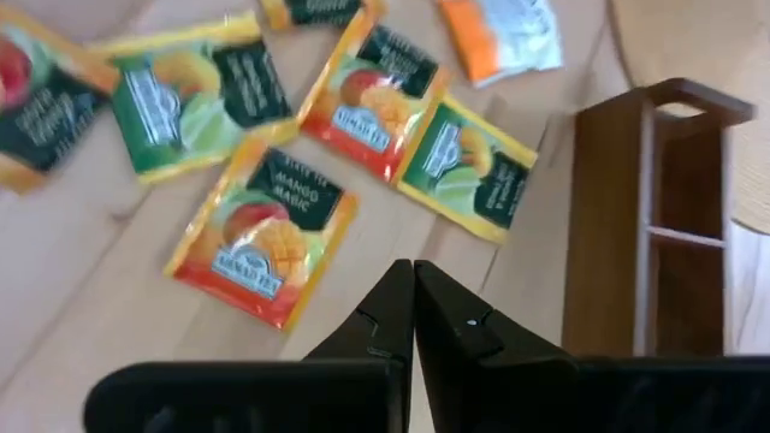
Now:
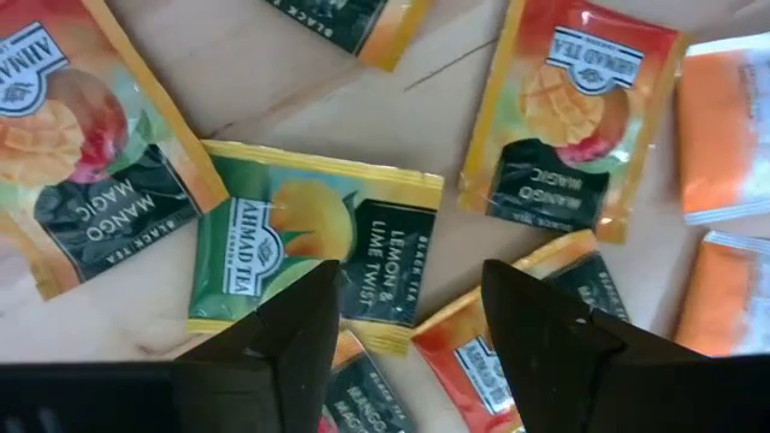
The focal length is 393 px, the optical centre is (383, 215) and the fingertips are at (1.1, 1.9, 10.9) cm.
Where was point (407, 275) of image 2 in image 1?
[268, 81]
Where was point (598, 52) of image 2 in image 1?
out of view
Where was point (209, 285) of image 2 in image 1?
[139, 143]
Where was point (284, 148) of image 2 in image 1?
[145, 33]
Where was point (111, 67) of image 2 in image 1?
out of view
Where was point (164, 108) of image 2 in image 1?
[48, 38]
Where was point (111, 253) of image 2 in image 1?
[57, 146]
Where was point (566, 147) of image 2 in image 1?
out of view
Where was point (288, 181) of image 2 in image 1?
[157, 53]
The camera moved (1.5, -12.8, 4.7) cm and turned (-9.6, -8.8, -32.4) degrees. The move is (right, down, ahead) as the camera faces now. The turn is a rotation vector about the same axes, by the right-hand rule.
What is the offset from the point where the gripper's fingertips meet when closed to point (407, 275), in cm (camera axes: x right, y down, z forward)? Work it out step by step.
Same point in image 1: (268, 81)
Lens distortion: small
Without the rotation = (268, 81) rotated by (9.6, 8.8, 32.4) degrees = (435, -19)
Disparity in y = -19 - 275 = -294 px
Pixels from centre = -19 - 215 = -234 px
Depth = (focal length * move down - pixels from centre * move ahead) / disparity = (393 * (-12.8) - (-234) * 4.7) / (-294) = (-5030.4 - (-1099.8)) / (-294) = -3930.6 / (-294) = 13.4 cm
Right of the camera = (x - centre x) * depth / focal length = (407 - 383) * 13.4 / 393 = 0.8 cm
Down from the camera = (y - centre y) * depth / focal length = (275 - 215) * 13.4 / 393 = 2.0 cm
Offset = (right, down, depth) - fingertips = (0.8, 2.0, 13.4) - (1.1, 1.9, 10.9) = (-0.3, 0.1, 2.5) cm
Would the fingertips close on that exact spot? no
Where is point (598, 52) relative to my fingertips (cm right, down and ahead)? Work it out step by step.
Same point in image 1: out of view, so can't triangulate
Depth by eye: about 12.9 cm
Right of the camera: about 7.2 cm
Down from the camera: about -5.4 cm
Offset = (right, down, depth) - fingertips = (7.2, -5.4, 12.9) - (1.1, 1.9, 10.9) = (6.1, -7.3, 2.0) cm
Would the fingertips close on that exact spot? no
